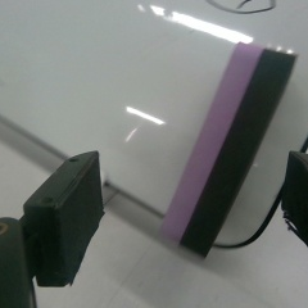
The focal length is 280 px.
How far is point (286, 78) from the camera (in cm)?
13.2
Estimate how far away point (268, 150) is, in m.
0.173
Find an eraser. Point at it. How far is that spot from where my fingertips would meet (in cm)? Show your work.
Where the fingertips would meet: pixel (189, 169), depth ≈ 11.2 cm
Eraser: pixel (230, 145), depth ≈ 13.7 cm
Ahead = object depth - fingertip depth = 13.7 - 11.2 = 2.5 cm
Right of the fingertips ≈ 2.2 cm
Down from the fingertips ≈ -1.0 cm
Straight-line distance = sqrt(ahead^2 + right^2 + down^2) = sqrt(2.5^2 + 2.2^2 + (-1.0)^2) = 3.5 cm
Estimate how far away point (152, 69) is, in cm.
19.8
